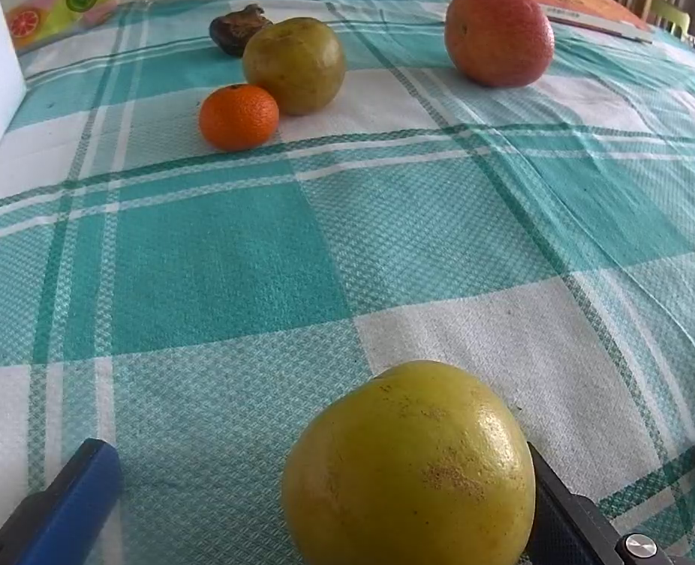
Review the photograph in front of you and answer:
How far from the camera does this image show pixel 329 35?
0.20 meters

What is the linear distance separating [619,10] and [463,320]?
0.59 metres

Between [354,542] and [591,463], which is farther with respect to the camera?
[591,463]

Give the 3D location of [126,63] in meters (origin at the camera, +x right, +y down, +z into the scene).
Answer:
(-0.150, -0.157, 0.272)

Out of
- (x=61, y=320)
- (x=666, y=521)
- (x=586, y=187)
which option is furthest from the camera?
(x=586, y=187)

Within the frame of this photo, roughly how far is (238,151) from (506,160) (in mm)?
122

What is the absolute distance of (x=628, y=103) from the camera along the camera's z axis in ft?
0.93

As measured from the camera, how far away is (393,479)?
6.8 cm

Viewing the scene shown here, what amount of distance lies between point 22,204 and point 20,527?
159 mm

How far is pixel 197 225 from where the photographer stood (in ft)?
0.54

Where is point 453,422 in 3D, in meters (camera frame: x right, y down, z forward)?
(0.018, 0.023, 0.074)

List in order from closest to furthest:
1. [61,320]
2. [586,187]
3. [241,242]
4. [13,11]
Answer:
[61,320] → [241,242] → [586,187] → [13,11]

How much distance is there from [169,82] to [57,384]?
202mm

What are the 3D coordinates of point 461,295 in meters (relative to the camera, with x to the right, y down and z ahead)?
(0.037, 0.004, 0.150)

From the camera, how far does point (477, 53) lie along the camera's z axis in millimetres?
239

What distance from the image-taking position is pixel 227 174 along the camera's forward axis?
0.608 ft

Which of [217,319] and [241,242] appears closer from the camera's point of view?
[217,319]

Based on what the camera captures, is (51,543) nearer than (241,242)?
Yes

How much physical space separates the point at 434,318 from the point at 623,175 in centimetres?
15.8

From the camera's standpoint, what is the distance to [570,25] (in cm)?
41.7

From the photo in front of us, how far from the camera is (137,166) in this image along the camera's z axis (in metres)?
0.19

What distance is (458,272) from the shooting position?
0.16 metres
